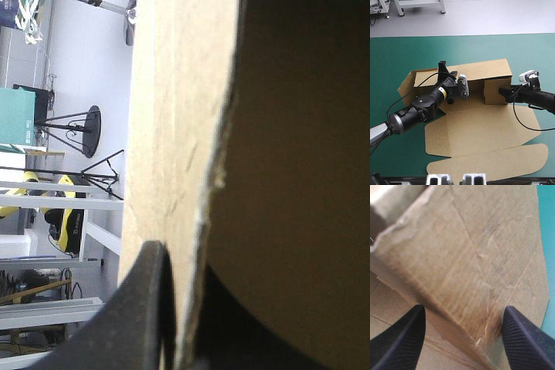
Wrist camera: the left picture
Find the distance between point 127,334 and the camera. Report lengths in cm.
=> 7.0 cm
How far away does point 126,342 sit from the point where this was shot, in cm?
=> 6.6 cm
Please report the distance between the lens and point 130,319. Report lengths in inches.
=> 2.9 in
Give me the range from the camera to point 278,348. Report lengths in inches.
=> 2.6 in
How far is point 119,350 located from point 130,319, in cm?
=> 1.1 cm
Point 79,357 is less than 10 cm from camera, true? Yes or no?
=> yes
